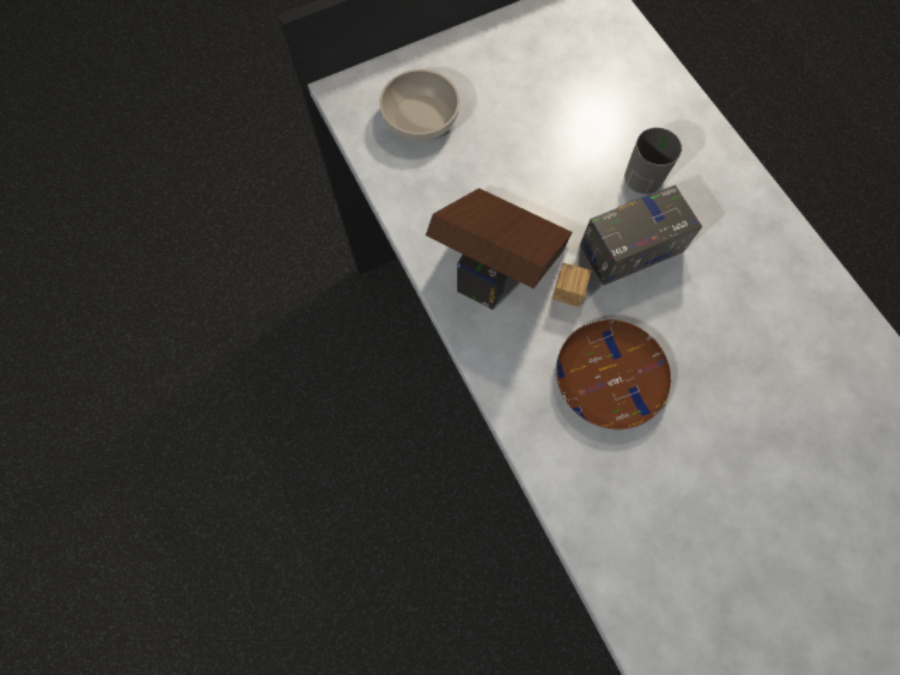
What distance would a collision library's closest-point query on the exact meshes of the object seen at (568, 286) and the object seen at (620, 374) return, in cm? 3.3
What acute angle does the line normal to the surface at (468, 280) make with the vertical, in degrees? 90
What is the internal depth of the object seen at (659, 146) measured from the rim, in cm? 7.7
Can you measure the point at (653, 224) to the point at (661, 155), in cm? 16.4
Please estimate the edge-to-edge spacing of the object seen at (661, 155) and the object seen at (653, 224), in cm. 3.3
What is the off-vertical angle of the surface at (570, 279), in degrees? 90
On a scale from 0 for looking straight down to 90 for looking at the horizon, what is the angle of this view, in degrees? 20
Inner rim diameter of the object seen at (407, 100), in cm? 11.9
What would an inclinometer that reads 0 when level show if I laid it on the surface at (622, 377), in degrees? 0
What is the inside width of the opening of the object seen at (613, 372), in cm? 15.5
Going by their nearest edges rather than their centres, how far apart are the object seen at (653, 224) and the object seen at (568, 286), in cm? 2.1
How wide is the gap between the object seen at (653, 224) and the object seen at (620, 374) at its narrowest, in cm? 6.1
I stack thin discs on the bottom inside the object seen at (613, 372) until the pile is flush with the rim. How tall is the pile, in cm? 1.7
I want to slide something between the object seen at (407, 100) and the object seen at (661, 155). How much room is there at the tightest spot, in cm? 27.6
